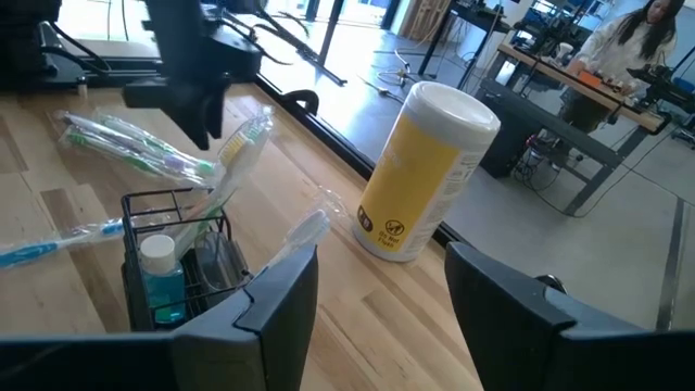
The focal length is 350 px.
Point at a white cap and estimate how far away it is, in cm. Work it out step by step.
Position in the image: (158, 246)
Edge pixels: (158, 235), (158, 274)
Size in the image = 274 - 235 = 39 px
Real size ~ 2.8 cm
Depth = focal length * real size / size in the image = 350 * 2.8 / 39 = 25.1 cm
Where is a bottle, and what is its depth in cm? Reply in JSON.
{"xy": [163, 270], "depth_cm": 25.6}
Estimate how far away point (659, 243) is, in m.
2.826
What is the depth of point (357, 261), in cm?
44.5
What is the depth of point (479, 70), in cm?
339.8
